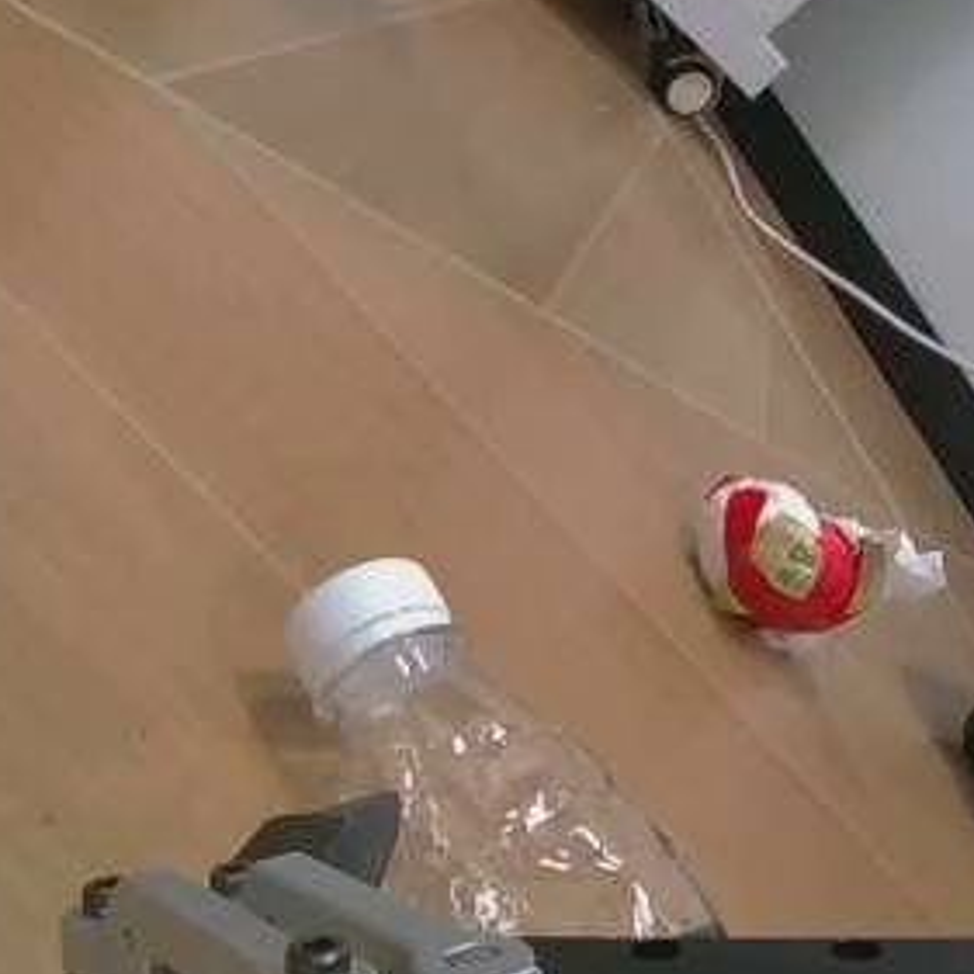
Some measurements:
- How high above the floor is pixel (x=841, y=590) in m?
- ~0.040 m.
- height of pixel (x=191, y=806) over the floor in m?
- ~0.000 m.
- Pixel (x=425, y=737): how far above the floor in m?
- ~0.031 m.
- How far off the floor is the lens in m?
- ~0.171 m.
